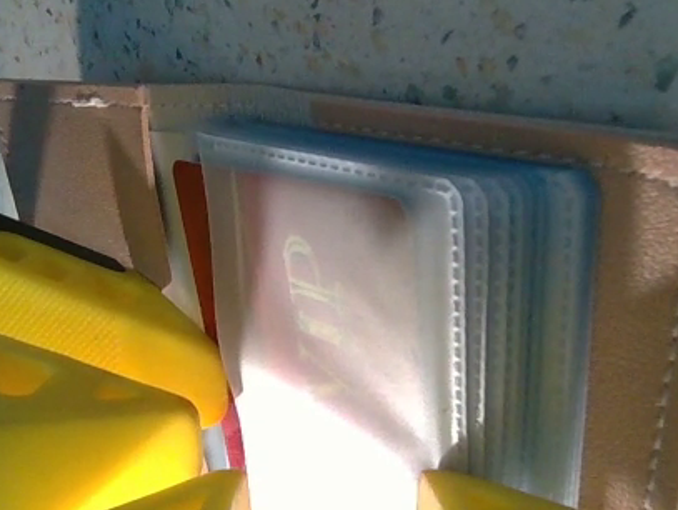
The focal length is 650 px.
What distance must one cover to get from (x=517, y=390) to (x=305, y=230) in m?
0.036

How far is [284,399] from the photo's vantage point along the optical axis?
0.111m

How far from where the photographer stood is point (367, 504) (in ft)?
0.342

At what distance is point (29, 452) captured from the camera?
8.2 cm

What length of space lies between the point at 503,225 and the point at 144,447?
0.061 meters

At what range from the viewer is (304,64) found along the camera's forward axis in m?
0.103

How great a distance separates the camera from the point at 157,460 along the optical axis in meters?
0.098

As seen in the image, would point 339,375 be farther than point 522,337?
Yes

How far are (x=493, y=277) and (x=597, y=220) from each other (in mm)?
13

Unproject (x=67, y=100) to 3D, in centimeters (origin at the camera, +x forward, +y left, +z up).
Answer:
(15.3, 6.4, 3.6)

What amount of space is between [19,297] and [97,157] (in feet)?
0.136

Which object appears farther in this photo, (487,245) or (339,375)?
(339,375)

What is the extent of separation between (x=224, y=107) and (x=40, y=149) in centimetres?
7.9

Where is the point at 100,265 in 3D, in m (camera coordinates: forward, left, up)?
(0.138, 0.051, -0.002)

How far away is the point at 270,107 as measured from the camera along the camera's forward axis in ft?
0.357

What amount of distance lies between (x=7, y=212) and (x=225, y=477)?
0.191 meters

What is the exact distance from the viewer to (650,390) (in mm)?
76

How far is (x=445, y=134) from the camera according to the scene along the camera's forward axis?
0.086m

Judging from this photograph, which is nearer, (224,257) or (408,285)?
(408,285)

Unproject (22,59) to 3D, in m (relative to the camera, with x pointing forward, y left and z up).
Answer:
(0.180, 0.089, 0.055)

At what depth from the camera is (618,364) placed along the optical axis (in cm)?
7.7
